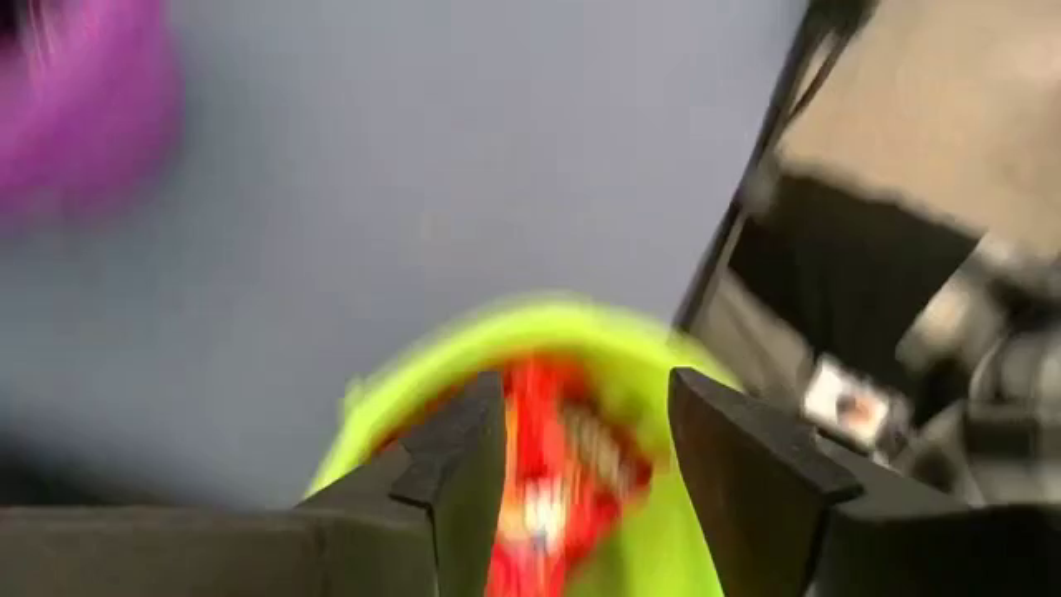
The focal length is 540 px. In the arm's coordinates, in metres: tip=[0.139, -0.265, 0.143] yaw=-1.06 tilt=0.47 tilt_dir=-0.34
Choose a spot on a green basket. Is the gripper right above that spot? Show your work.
Green basket: at (491, 337)
Spot straight below the gripper: (438, 330)
Error right in the picture ≈ -0.007 m (measured parallel to the ground, though from here the point appears right of the landing spot)
Error up in the picture ≈ 0.008 m
Picture right, in the arm's axes = (cos(yaw), sin(yaw)) = (cos(-1.06), sin(-1.06)) = (0.489, -0.872)
Picture up, in the arm's axes = (-sin(yaw), cos(yaw)) = (0.872, 0.489)
Move = error right * picture right + error up * picture up = -0.007 * (0.489, -0.872) + 0.008 * (0.872, 0.489) = (0.004, 0.010) m
Goal = tip + move = (0.139, -0.265) + (0.004, 0.010) = (0.143, -0.255) m
Length of the move = sqrt(0.004^2 + 0.010^2) = 0.011 m
Lined up (within 0.02 m)? 0.011 < 0.02, so yes
